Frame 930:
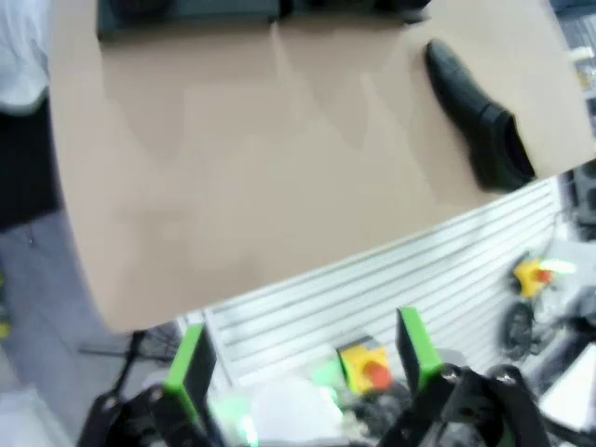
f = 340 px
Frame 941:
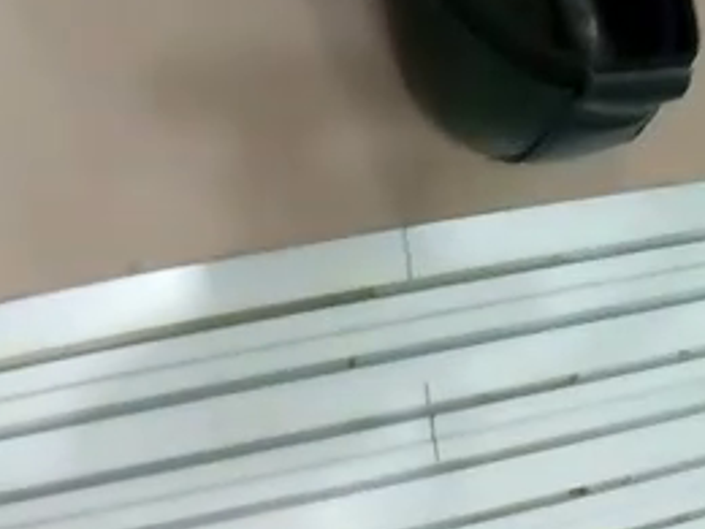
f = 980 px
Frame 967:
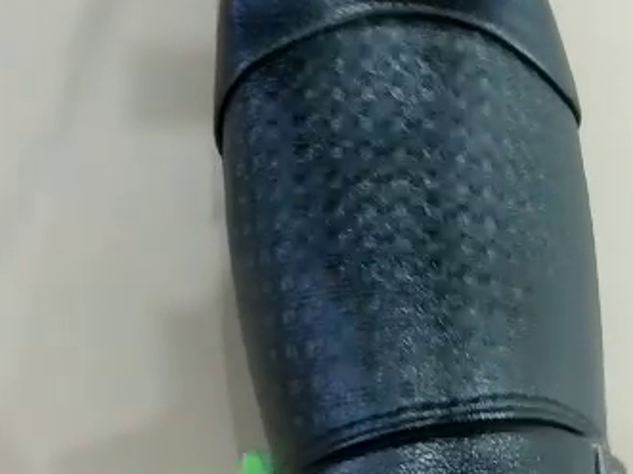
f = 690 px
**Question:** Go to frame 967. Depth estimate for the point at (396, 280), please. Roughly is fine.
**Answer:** 11 cm

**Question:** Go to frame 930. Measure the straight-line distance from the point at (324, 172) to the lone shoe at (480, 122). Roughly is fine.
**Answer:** 25 cm

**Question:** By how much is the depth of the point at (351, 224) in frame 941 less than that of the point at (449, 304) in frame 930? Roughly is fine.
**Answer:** 38 cm

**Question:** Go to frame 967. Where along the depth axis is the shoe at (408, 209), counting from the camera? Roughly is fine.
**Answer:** 11 cm

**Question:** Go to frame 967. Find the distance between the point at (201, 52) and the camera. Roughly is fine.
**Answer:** 16 cm

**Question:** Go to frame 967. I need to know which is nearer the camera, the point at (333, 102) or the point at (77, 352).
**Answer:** The point at (333, 102)

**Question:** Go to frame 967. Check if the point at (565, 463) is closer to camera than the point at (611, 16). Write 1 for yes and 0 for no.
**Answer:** 1

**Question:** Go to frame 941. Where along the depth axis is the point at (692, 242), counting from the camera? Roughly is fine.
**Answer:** 46 cm

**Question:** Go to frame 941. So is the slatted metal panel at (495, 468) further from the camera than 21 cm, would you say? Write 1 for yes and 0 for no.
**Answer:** 1

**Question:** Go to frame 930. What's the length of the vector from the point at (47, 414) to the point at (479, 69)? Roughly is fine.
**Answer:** 191 cm

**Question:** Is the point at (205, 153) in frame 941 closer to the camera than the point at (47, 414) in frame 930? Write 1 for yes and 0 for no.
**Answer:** 1

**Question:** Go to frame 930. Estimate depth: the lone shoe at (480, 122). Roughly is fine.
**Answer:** 44 cm

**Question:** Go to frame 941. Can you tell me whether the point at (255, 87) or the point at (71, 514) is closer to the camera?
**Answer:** The point at (255, 87)

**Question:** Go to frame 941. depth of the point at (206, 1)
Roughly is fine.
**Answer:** 28 cm

